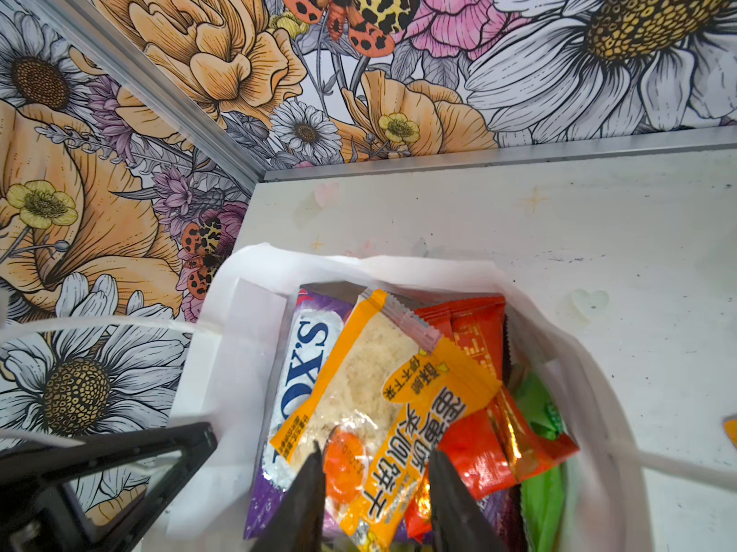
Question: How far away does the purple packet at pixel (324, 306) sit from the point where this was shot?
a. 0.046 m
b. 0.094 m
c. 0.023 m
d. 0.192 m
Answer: d.

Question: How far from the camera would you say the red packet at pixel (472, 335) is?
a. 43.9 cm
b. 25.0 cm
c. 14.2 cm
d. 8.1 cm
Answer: c.

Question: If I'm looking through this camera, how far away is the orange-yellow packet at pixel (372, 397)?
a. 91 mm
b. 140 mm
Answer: b.

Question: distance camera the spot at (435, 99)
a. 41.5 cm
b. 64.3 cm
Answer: a.

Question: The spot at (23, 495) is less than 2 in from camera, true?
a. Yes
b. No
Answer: b.

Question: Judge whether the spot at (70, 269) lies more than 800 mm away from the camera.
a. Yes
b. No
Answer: b.

